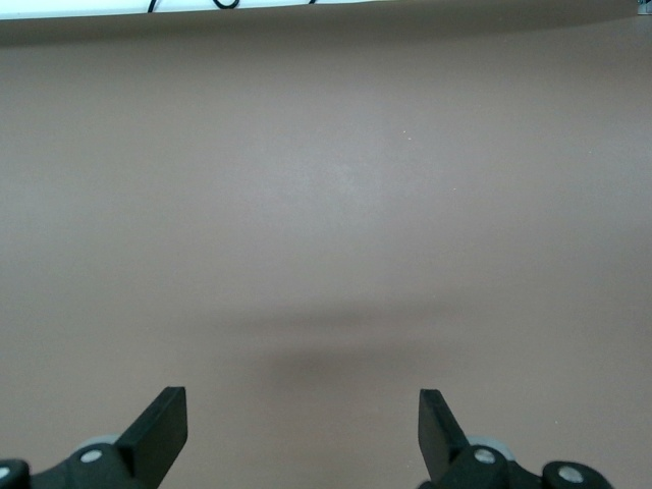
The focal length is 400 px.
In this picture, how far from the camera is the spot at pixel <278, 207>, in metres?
Approximately 0.562 metres.
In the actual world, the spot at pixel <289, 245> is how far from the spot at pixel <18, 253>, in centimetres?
Approximately 39.6 centimetres.
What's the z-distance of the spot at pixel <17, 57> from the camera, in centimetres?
Approximately 56.2 centimetres.
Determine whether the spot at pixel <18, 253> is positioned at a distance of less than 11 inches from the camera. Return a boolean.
False
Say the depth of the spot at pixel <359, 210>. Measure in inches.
Approximately 22.1 inches.
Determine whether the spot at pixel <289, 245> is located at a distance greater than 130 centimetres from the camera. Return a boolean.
False
